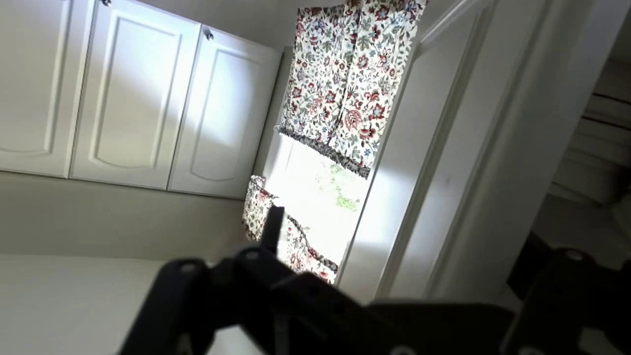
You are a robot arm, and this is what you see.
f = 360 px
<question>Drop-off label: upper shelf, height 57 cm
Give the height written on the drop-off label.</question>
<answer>57 cm</answer>
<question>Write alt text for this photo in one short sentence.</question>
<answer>A tilted view past a dark gripper shows white cabinets and a bright window with floral curtains.</answer>
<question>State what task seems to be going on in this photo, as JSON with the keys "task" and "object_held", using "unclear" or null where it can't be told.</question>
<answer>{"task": "unclear", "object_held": null}</answer>
<question>depth of the point at [11, 210] relative to the flowered curtain seen at [339, 88], how much more
(in feet) Roughly is fine. Write numbers in words.</question>
<answer>One foot.</answer>
<question>Need depth of the point at [80, 147] from the camera. (in feet) Roughly is fine. Write numbers in words.</question>
<answer>Five feet.</answer>
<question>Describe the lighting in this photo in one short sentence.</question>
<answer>Strong daylight overexposes the window while the gripper in the foreground stays very dark.</answer>
